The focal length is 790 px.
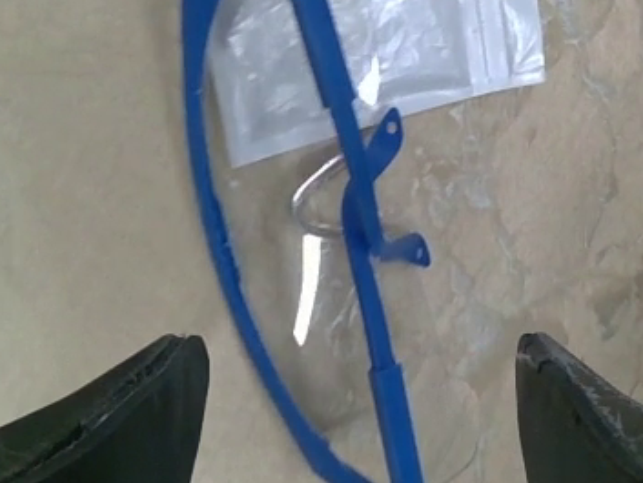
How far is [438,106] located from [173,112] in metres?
0.07

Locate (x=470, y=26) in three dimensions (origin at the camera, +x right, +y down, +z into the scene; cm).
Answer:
(4.3, -6.1, 21.8)

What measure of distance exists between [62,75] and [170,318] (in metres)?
0.07

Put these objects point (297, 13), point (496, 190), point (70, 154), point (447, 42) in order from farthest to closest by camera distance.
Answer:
1. point (496, 190)
2. point (447, 42)
3. point (70, 154)
4. point (297, 13)

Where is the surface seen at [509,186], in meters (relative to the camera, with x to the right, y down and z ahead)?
(0.059, -0.017, 0.240)

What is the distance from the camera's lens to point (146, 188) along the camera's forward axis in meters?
0.20

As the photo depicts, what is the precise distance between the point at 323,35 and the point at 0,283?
98 millimetres

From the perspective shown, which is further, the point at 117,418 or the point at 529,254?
the point at 529,254

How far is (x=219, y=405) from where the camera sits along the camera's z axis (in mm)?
218

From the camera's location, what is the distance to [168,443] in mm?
125

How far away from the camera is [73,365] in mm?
203

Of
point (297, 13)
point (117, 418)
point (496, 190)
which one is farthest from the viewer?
point (496, 190)

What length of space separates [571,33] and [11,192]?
0.552ft

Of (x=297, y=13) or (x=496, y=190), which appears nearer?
(x=297, y=13)

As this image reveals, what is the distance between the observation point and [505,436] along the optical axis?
252 mm

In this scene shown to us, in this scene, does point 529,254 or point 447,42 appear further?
point 529,254

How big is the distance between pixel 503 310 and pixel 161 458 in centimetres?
14.8

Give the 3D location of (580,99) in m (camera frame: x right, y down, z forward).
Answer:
(0.084, -0.046, 0.244)

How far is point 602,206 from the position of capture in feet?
0.83

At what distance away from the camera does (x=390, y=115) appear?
217mm

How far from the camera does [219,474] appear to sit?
22.0 cm

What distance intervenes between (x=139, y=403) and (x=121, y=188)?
0.329 ft

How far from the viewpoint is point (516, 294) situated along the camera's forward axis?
0.25 m
